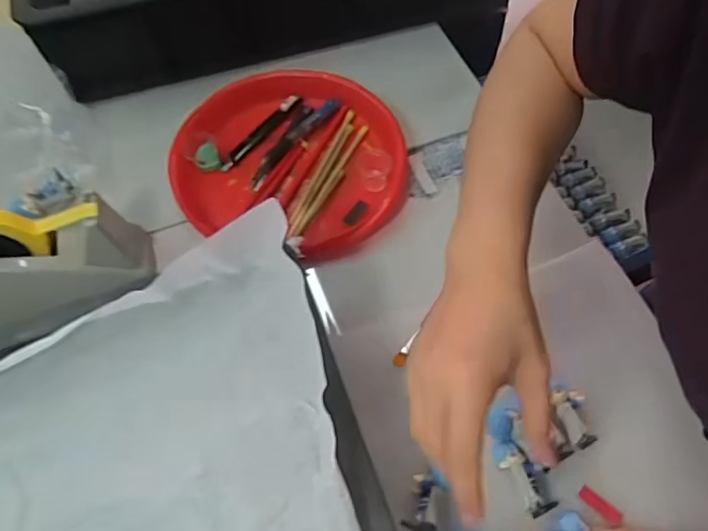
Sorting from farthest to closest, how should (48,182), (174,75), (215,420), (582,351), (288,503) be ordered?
1. (174,75)
2. (48,182)
3. (582,351)
4. (215,420)
5. (288,503)

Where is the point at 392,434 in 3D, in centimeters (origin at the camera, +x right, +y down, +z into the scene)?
(3.4, 14.7, 46.5)

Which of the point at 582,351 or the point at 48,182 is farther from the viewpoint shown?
the point at 48,182

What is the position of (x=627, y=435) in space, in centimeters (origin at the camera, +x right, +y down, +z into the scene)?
(23.6, 14.6, 44.7)

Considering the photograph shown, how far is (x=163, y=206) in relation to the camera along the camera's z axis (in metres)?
0.663

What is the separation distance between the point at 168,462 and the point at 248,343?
9.4 centimetres

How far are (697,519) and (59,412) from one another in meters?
0.504

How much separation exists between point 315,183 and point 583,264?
0.304m

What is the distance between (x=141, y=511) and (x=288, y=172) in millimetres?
378

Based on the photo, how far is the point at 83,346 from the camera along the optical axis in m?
0.426

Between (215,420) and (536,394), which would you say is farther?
(215,420)

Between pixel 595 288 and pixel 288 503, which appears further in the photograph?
pixel 595 288

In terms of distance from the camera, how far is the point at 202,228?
1.857ft

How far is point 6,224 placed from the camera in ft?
1.574

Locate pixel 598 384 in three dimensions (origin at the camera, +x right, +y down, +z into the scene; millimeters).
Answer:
(221, 107, 469)

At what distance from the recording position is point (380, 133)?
628 millimetres

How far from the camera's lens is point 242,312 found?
0.413 m

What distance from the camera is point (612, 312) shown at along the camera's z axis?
0.507 metres

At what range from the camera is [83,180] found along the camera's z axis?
0.625m

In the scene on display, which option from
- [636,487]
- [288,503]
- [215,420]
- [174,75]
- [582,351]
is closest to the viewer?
[288,503]

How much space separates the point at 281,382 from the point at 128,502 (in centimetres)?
12.9

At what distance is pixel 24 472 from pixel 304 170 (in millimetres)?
386

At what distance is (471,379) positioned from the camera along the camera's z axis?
283 mm
